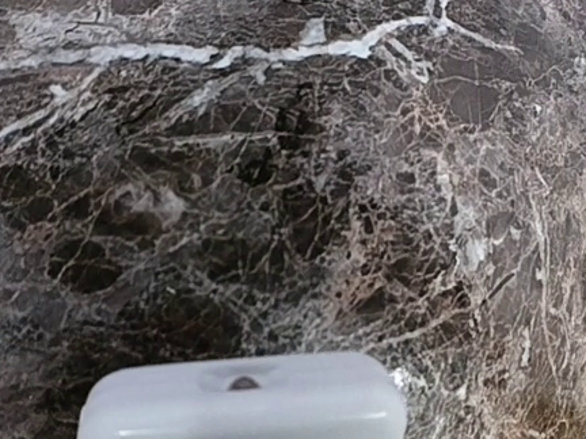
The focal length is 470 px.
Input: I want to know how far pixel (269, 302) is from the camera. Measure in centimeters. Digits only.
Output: 13.4
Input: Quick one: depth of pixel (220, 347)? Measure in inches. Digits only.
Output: 5.0
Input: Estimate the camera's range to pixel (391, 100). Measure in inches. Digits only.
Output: 6.2
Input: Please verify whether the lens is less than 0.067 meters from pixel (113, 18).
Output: No
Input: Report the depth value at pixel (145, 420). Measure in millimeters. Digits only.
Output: 61
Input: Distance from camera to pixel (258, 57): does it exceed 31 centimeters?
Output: No
